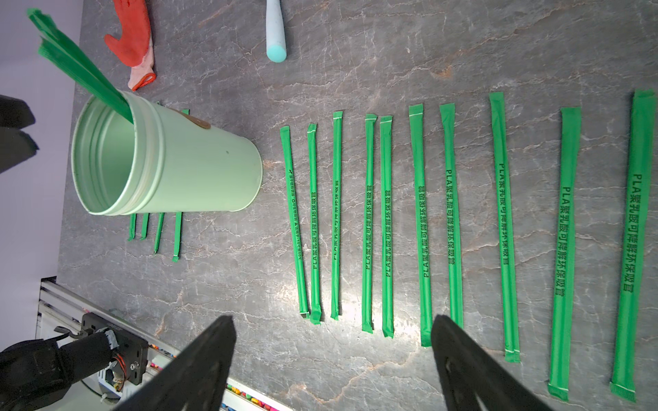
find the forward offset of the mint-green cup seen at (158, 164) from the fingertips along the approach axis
Roughly 0.128 m ahead of the tips.

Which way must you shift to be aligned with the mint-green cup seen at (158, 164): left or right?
Left!

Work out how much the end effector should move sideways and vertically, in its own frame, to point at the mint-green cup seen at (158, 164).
Go 0.151 m to the left and 0.024 m up.

